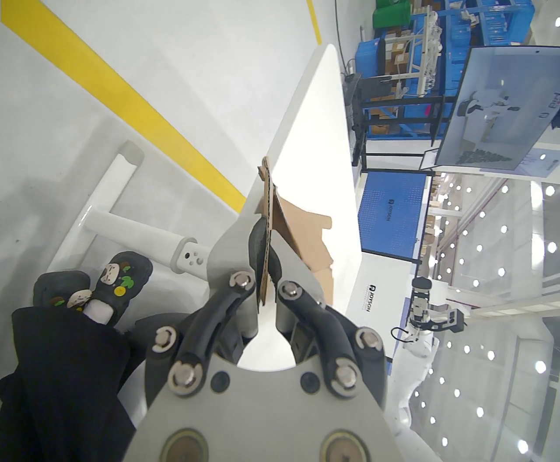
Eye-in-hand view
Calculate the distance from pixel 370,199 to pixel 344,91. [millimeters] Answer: Looks like 2097 mm.
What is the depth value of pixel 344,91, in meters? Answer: Close to 2.088 m.
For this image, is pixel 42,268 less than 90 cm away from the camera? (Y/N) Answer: Y.
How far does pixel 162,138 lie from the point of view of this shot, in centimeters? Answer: About 69.9 cm from the camera.
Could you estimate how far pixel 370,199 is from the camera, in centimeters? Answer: It's about 369.8 cm away.
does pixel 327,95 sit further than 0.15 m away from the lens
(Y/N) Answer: Y.
